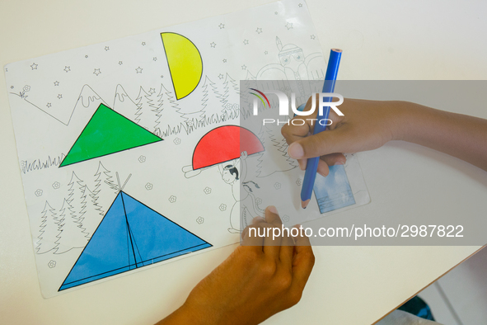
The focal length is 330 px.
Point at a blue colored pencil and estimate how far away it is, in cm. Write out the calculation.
Pixel: (320, 128)
Edge pixels: (302, 207), (337, 49)
Span in the image = √((337 - 302)² + (207 - 49)²) = 162 px
Real span ≈ 16.5 cm
Depth = focal length · real span / span in the image = 330 · 16.5 / 162 = 33.6 cm
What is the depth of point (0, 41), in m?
0.361
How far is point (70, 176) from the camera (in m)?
0.343
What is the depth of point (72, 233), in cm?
33.5
